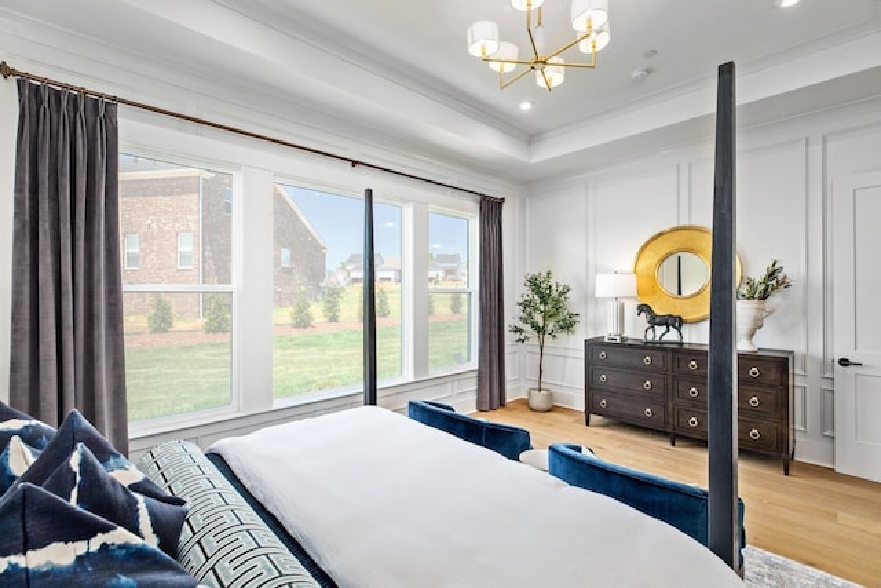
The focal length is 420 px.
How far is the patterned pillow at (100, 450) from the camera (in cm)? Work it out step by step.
Endpoints: (18, 478), (184, 503)
Physical size ≈ 40.1 cm
Apparent size = sqrt((184 - 18)^2 + (503 - 478)^2) = 168 px
Depth = focal length * physical size / apparent size = 420 * 40.1 / 168 = 100.2 cm
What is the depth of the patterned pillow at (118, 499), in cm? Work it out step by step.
Endpoints: (53, 470), (179, 541)
Physical size ≈ 28.4 cm
Apparent size = sqrt((179 - 53)^2 + (541 - 470)^2) = 145 px
Depth = focal length * physical size / apparent size = 420 * 28.4 / 145 = 82.3 cm
